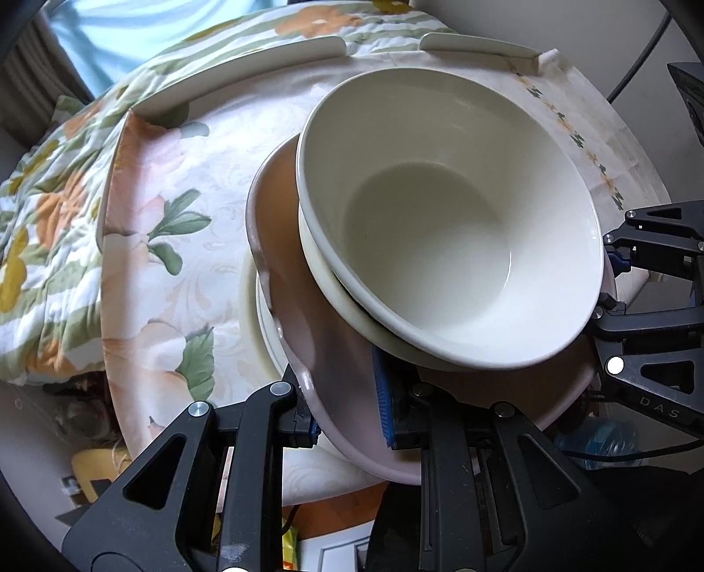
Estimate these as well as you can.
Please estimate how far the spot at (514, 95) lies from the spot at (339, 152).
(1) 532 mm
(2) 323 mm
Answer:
(2)
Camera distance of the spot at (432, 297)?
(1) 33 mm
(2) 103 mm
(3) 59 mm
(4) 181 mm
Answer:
(2)
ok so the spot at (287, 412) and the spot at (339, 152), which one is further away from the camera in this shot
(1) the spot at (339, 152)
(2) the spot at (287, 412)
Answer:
(1)
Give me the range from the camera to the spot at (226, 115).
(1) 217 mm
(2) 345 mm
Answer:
(1)
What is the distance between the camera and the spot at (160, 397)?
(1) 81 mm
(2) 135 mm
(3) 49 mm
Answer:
(2)
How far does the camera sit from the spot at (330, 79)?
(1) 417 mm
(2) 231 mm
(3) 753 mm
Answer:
(2)
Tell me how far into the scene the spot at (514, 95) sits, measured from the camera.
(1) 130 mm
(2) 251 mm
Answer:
(2)
